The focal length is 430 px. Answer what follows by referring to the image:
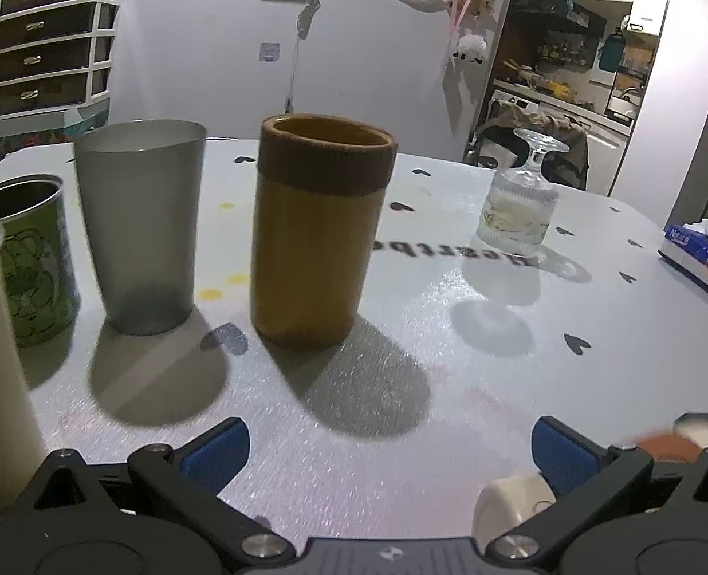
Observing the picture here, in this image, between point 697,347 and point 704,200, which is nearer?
point 697,347

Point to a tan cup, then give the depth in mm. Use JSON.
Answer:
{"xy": [323, 231], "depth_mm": 213}

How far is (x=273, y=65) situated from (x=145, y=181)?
1.095 meters

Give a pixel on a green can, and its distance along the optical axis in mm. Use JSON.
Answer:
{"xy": [34, 259], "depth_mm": 192}

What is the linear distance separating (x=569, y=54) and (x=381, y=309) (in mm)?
3483

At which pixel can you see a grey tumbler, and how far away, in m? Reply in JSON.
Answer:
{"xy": [142, 225], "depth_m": 0.204}

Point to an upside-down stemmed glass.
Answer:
[523,202]

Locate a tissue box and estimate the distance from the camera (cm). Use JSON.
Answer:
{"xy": [698, 256], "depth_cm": 47.9}

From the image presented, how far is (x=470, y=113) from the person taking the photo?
4.172 feet

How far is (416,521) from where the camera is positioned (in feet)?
0.538

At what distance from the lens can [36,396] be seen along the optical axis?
0.591 feet

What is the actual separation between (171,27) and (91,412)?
1.195 meters

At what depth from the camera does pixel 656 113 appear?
5.172 feet

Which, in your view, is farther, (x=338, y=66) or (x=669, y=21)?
(x=669, y=21)

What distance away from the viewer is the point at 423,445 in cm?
20.3

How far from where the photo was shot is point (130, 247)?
0.683ft

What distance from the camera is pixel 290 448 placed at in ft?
0.623

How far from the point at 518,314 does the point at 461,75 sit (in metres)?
1.123

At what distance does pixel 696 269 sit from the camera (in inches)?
19.07

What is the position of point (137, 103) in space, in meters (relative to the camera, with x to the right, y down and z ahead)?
(-0.645, -0.550, 1.068)

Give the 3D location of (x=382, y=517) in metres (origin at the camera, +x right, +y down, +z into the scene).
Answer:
(0.011, 0.098, 0.164)

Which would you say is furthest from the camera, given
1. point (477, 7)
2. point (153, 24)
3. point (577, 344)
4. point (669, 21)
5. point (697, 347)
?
point (669, 21)
